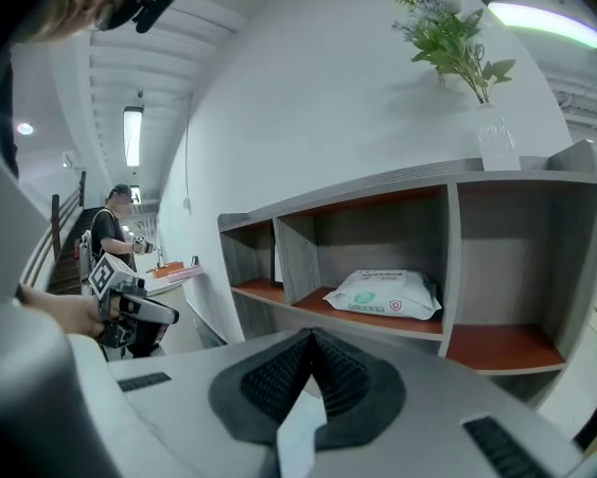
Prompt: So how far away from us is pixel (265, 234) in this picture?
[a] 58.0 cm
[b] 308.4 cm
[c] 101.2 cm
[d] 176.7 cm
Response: [a]

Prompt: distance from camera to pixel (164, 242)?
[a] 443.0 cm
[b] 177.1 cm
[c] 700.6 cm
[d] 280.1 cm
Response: [d]

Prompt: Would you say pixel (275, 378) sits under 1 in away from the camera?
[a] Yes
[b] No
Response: [b]

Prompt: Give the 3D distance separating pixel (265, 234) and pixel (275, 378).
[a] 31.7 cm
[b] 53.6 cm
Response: [b]

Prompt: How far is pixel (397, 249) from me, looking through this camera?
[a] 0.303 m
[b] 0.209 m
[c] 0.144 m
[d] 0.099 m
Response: [a]

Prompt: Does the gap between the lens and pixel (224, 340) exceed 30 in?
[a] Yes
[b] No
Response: [a]

